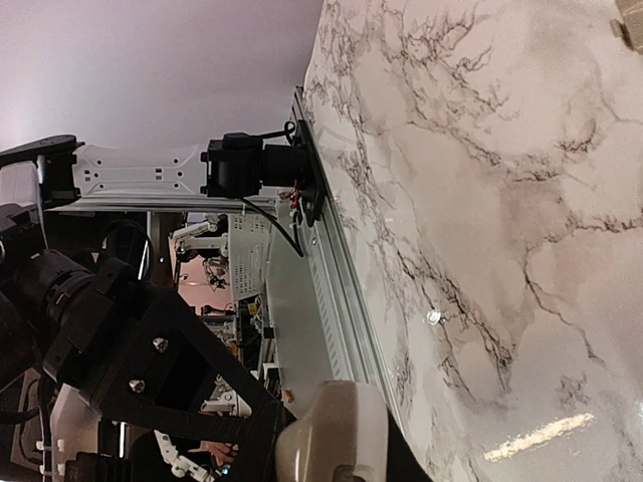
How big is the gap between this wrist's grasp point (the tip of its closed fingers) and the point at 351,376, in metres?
0.245

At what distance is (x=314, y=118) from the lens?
18.99 inches

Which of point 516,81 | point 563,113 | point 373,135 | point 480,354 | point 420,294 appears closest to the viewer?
point 563,113

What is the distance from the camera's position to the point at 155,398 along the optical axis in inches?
5.10

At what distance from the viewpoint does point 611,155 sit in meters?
0.087

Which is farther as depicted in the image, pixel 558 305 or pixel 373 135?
pixel 373 135

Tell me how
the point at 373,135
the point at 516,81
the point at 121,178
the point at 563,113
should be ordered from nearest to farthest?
the point at 563,113 < the point at 516,81 < the point at 373,135 < the point at 121,178

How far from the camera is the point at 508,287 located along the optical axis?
0.139 meters

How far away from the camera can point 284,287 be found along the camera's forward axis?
67.9cm

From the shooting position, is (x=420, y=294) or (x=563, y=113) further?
(x=420, y=294)

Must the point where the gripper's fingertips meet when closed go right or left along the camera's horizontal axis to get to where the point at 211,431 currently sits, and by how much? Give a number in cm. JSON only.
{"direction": "left", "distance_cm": 4.3}

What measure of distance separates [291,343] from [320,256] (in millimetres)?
255

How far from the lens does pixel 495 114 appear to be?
146 mm

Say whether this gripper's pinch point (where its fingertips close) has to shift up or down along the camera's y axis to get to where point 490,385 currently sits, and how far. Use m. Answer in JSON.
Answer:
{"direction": "down", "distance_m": 0.020}

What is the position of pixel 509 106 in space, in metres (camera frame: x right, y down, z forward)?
(0.092, -0.061, 0.136)

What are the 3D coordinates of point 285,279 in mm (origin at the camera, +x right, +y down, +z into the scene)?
(-54, 80, 666)

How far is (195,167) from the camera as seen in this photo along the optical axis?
1.414ft

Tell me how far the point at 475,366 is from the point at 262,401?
107 millimetres

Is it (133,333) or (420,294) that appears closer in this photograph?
(133,333)

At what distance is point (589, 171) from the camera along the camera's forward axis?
97 millimetres

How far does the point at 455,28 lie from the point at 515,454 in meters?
0.229

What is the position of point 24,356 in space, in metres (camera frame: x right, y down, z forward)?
(-0.166, 0.068, 0.143)

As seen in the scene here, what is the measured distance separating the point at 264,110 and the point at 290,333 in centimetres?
42.9

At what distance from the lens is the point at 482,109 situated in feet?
0.508

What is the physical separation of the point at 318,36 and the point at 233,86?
20.3 centimetres

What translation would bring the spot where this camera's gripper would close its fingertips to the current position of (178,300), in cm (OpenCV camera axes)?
(-6.2, -2.4, 4.9)

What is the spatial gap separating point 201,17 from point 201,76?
11.6 centimetres
